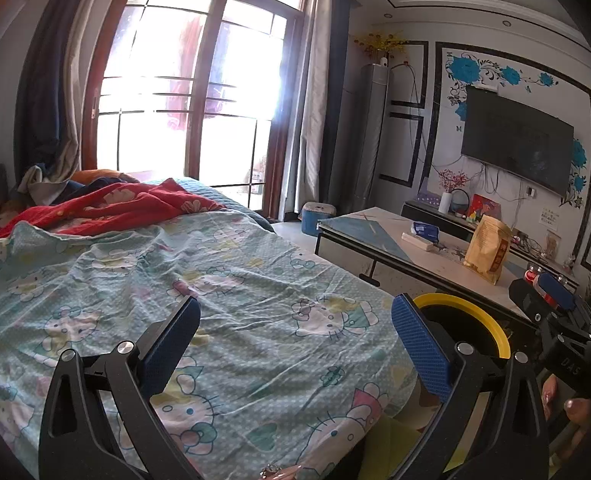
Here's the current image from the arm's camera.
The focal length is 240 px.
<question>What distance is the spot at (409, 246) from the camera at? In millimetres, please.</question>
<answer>981 mm</answer>
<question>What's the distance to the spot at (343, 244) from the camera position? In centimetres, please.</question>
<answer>102.4 cm</answer>
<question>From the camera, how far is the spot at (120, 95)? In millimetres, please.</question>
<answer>1007 mm</answer>
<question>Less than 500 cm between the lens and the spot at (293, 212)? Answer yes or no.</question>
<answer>yes</answer>
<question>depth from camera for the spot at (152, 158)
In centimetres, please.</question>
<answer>139.5 cm</answer>
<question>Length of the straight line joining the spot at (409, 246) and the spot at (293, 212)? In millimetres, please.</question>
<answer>1466 mm</answer>
